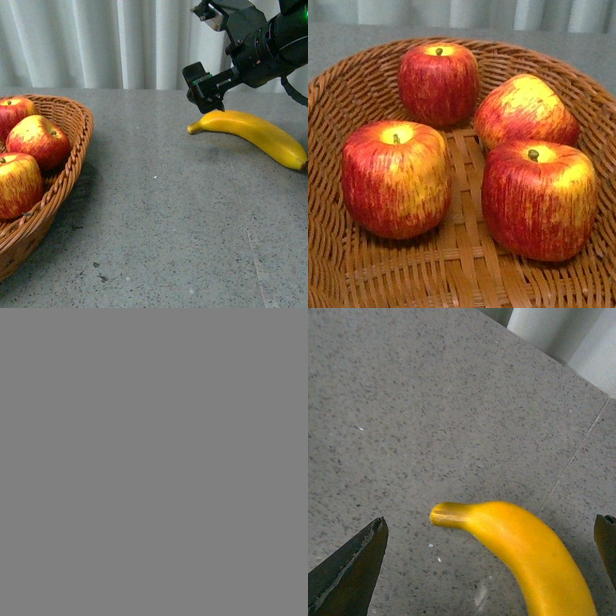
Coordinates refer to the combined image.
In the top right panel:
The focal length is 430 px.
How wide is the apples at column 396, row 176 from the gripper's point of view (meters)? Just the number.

0.063

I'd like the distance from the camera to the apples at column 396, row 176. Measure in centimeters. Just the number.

23.3

